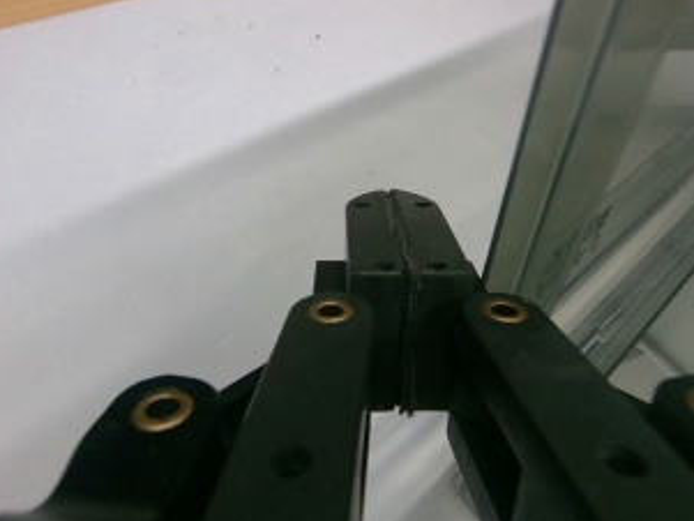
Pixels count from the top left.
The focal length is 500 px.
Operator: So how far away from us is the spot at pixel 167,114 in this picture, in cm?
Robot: 18.6 cm.
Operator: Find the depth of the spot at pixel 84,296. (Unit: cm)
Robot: 14.5 cm.
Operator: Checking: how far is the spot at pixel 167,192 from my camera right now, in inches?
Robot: 6.6 in.
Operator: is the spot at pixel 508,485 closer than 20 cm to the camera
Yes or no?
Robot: Yes.
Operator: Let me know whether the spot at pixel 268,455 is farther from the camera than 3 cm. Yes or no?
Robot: Yes.
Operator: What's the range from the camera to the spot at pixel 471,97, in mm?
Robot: 230 mm.
